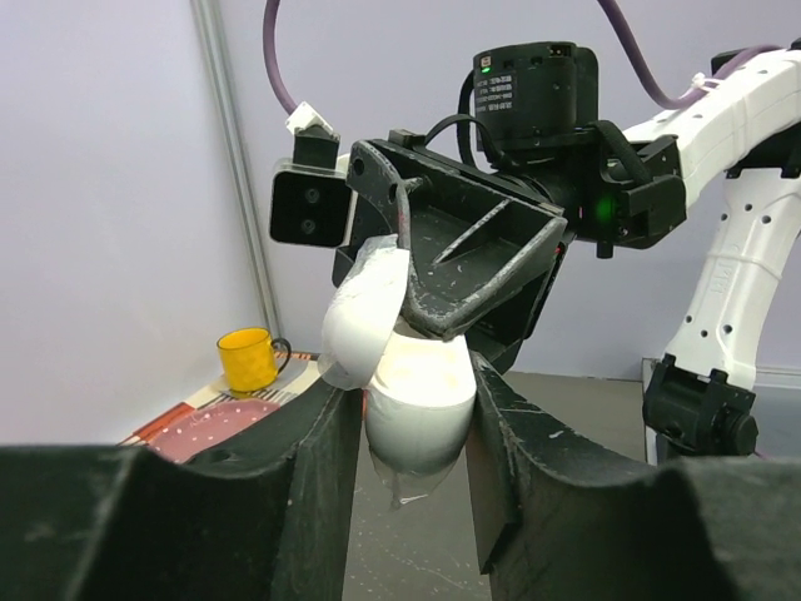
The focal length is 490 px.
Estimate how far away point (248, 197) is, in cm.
96.1
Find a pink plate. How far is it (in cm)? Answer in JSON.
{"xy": [204, 428], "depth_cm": 71.5}
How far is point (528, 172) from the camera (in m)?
0.27
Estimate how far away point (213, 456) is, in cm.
7.2
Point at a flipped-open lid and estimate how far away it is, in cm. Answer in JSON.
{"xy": [363, 313], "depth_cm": 10.7}
